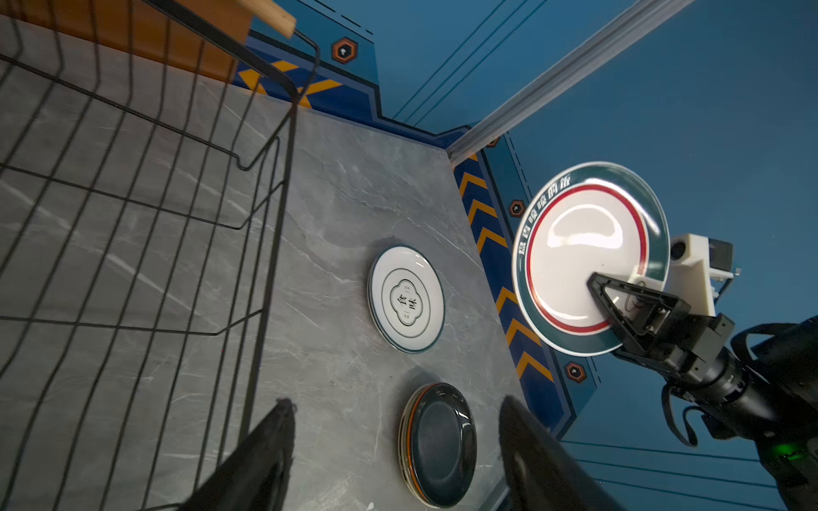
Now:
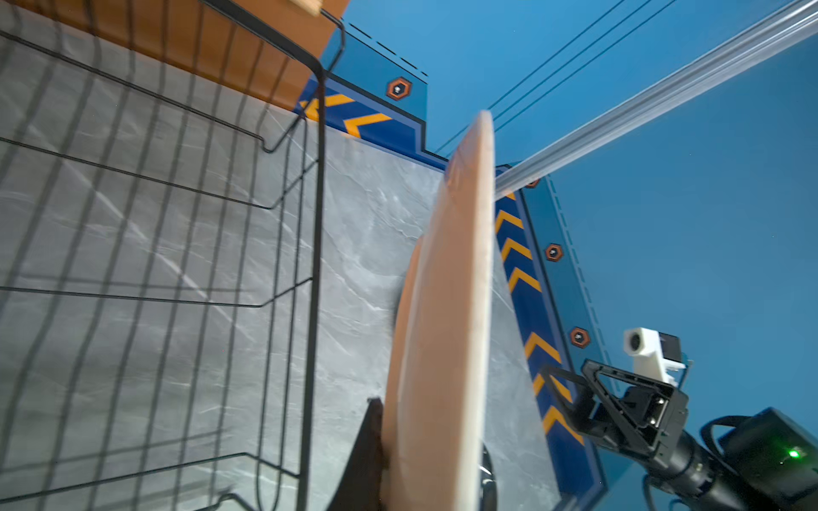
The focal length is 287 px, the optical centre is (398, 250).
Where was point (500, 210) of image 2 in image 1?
[464, 172]
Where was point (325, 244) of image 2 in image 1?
[286, 223]
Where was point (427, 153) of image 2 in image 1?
[384, 119]
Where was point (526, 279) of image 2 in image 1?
[493, 237]
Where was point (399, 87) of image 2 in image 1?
[344, 49]
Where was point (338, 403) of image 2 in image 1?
[315, 375]
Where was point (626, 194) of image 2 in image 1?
[579, 144]
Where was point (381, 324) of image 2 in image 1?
[352, 295]
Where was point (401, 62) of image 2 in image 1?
[343, 20]
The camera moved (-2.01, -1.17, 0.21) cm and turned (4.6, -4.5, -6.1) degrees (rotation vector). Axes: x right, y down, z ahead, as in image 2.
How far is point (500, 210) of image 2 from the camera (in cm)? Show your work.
In image 1: (464, 172)
Lens distortion: small
Corrected for the turn = (464, 172) rotated by (-4.6, 4.5, 6.1) degrees = (494, 203)
Disparity in y = 203 - 210 = -7 px, too small to triangulate
Depth ≈ 85.0 cm
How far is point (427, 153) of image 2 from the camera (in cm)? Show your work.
In image 1: (384, 119)
Lens distortion: small
Corrected for the turn = (384, 119) rotated by (-4.6, 4.5, 6.1) degrees = (419, 146)
Disparity in x = 419 - 427 = -8 px, too small to triangulate
Depth ≈ 66.3 cm
